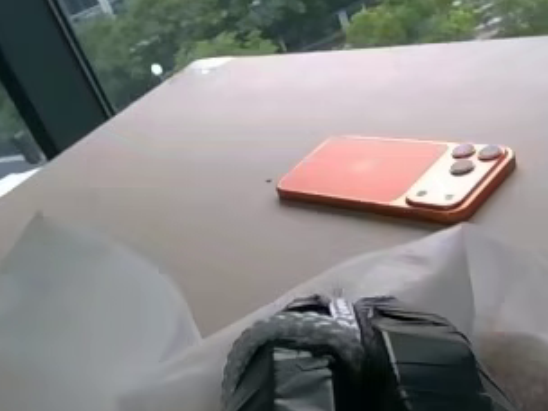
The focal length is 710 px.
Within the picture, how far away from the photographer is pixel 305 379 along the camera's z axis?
0.072 meters

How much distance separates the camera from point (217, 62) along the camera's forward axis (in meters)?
0.783

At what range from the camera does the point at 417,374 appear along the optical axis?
0.071 metres

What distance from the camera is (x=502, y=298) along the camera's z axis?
0.116 m

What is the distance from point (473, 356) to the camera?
0.075m

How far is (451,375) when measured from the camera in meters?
0.071

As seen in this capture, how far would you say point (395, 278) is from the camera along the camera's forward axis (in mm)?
118
